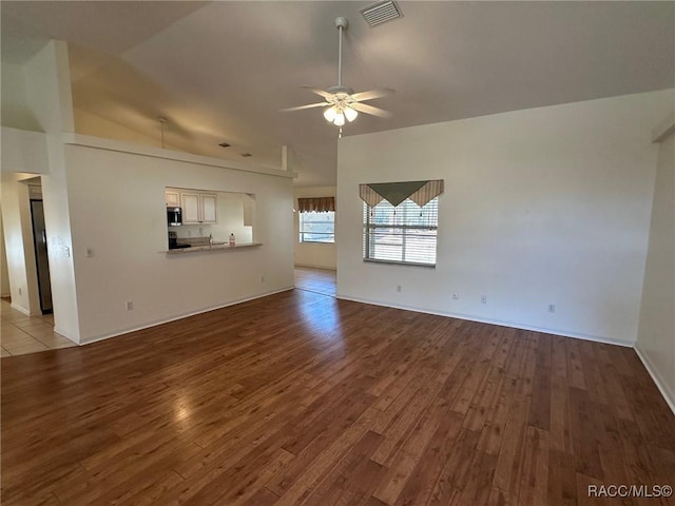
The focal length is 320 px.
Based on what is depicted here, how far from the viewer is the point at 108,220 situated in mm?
3977

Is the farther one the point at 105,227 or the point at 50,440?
the point at 105,227

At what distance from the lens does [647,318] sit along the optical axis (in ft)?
11.1

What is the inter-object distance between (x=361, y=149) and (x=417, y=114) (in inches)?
48.0

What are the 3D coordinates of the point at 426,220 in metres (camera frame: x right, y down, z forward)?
(1.44, -0.52, 5.11)

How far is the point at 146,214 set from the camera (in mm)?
4375

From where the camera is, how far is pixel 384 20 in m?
2.86

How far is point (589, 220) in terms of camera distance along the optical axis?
3855 millimetres

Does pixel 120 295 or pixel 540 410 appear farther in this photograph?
pixel 120 295

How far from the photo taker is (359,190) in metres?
5.61

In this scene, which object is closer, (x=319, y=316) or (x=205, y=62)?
(x=205, y=62)

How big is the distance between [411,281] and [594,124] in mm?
3085

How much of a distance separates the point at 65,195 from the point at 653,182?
6.62 metres

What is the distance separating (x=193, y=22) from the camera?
3.35m

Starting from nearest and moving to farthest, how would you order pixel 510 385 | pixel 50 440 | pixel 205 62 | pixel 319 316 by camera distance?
pixel 50 440, pixel 510 385, pixel 205 62, pixel 319 316

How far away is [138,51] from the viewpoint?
3.92m

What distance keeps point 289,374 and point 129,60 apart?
444cm

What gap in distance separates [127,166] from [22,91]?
59.5 inches

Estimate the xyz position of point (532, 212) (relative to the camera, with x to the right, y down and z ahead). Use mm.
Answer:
(2578, -538, 4191)

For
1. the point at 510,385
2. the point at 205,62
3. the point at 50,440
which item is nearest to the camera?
the point at 50,440

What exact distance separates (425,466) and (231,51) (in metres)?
4.42

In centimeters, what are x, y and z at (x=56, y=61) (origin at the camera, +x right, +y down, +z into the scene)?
(-310, -211, 349)

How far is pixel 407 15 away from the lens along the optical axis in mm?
2818
